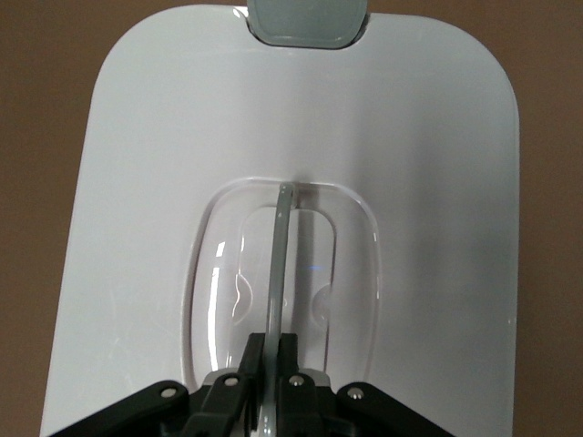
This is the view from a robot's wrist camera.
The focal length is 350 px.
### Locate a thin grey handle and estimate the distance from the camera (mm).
(280, 246), 168 mm

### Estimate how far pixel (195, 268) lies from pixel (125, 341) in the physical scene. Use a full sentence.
The segment joining pixel (125, 341) and pixel (195, 268) has a length of 51 mm.

